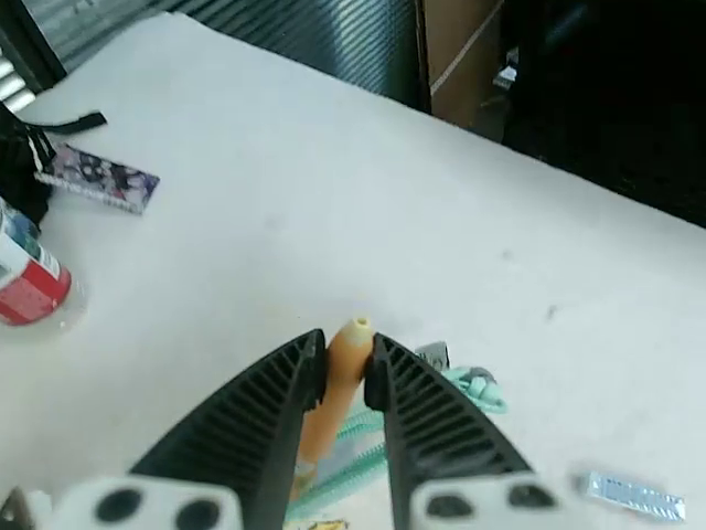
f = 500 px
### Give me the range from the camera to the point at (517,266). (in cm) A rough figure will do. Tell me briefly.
Depth: 43 cm.

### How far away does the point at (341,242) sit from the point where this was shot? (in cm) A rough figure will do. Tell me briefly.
Depth: 45 cm.

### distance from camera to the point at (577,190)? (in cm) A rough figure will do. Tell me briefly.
About 47 cm from the camera.

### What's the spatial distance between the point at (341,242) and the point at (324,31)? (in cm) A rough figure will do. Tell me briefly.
~63 cm

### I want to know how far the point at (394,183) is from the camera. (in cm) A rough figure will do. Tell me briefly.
49 cm.

